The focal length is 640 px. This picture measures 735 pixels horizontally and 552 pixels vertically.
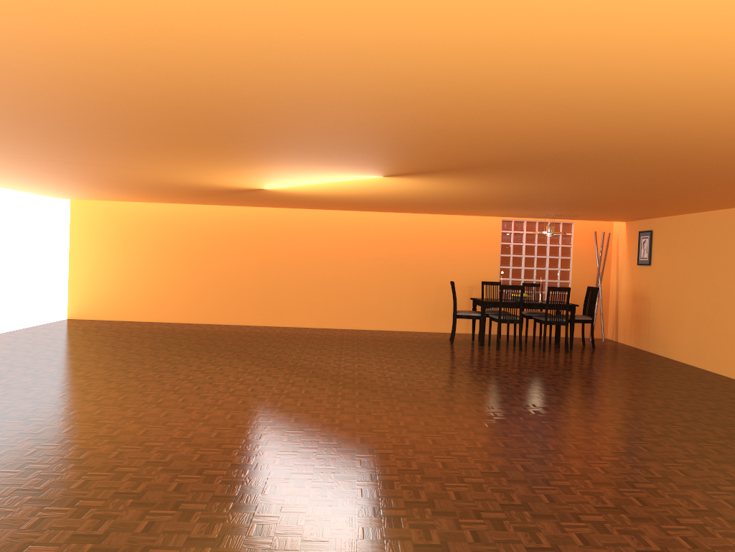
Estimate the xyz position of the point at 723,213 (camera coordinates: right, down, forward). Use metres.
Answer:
(3.72, -0.65, 6.64)

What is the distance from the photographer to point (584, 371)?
253 inches

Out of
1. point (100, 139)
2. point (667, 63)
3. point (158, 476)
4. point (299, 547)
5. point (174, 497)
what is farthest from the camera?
point (100, 139)

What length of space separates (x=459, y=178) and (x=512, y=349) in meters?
3.49

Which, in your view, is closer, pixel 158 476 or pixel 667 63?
pixel 667 63

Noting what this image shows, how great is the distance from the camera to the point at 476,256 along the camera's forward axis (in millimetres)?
9429

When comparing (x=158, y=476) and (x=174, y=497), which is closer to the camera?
(x=174, y=497)

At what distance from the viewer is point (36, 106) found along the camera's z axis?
118 inches

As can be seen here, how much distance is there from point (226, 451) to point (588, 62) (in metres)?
2.58

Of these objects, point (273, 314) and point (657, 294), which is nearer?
point (657, 294)

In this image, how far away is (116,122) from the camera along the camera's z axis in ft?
10.9

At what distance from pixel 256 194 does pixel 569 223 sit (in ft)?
16.0

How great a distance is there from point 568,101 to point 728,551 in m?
1.84

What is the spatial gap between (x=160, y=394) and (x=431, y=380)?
7.54 ft

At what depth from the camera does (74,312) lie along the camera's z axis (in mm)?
9318

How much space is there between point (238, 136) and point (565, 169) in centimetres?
219

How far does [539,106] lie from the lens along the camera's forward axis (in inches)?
104

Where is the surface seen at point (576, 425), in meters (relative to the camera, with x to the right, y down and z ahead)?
(1.39, 1.00, 4.24)

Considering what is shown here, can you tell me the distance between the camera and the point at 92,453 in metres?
3.28

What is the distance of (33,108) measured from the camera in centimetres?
306

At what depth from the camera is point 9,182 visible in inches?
265

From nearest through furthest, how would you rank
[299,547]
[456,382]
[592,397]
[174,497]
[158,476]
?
[299,547], [174,497], [158,476], [592,397], [456,382]

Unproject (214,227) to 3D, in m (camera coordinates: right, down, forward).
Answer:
(-2.23, -0.71, 9.33)
